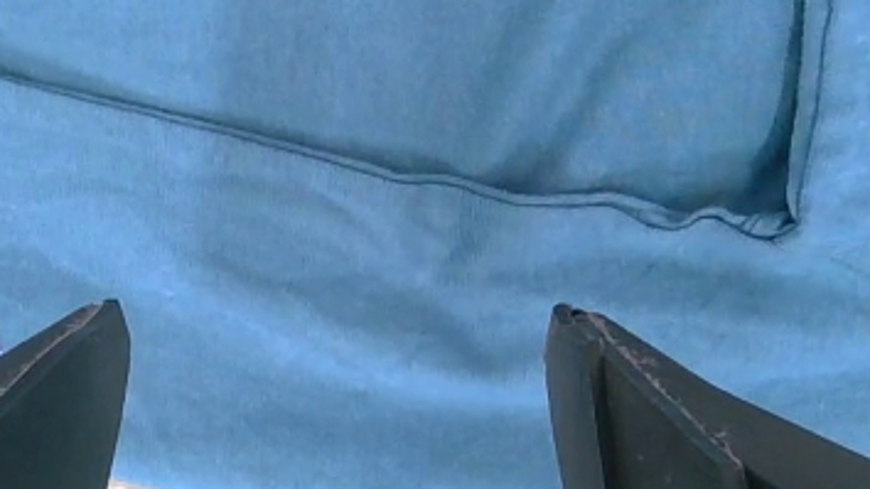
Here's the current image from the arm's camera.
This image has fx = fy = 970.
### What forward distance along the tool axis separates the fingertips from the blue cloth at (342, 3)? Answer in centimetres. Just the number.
9.3

